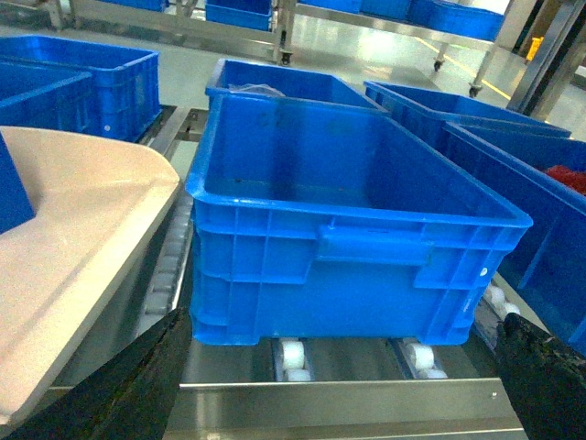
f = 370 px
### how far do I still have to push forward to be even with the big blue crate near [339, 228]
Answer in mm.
198 millimeters

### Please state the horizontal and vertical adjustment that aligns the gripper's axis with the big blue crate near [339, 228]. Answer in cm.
Right 2.3 centimeters; down 9.0 centimeters

